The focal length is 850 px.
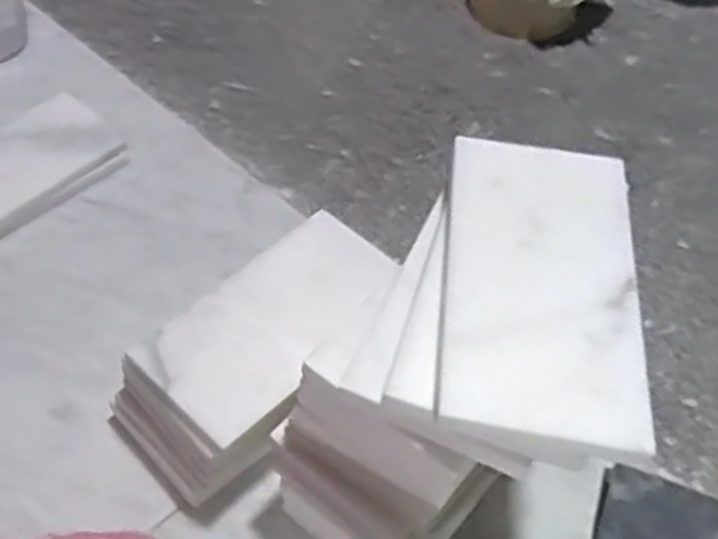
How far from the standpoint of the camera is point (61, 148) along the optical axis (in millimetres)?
593

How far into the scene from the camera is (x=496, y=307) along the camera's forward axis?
0.349 meters

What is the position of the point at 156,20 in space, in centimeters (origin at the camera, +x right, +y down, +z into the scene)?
(-18.2, -22.2, 74.4)

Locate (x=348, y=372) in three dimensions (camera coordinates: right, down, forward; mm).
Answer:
(-5, 41, 345)

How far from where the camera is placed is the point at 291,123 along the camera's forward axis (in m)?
0.677

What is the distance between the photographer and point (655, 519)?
0.475m

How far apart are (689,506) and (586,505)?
0.165 feet

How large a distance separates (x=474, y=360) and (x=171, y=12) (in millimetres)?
543

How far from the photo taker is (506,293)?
1.166ft

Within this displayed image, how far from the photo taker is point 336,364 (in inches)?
13.88

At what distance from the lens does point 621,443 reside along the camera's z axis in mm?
318

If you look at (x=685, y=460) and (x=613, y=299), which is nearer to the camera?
(x=613, y=299)

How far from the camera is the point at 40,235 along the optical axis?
558mm

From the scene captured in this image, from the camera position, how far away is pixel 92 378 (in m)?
0.490

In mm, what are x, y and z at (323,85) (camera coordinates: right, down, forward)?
(-31, -150, 703)

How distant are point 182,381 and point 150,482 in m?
0.079

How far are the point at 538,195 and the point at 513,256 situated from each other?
1.50 inches

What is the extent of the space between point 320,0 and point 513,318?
1.684 ft

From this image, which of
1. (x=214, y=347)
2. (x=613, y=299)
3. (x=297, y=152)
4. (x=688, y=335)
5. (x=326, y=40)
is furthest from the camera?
(x=326, y=40)

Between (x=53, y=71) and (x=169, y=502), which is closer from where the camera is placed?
(x=169, y=502)

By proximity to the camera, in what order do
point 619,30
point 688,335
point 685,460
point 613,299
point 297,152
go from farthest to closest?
1. point 619,30
2. point 297,152
3. point 688,335
4. point 685,460
5. point 613,299

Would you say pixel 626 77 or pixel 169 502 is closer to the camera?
pixel 169 502

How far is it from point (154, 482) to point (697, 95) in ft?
1.828
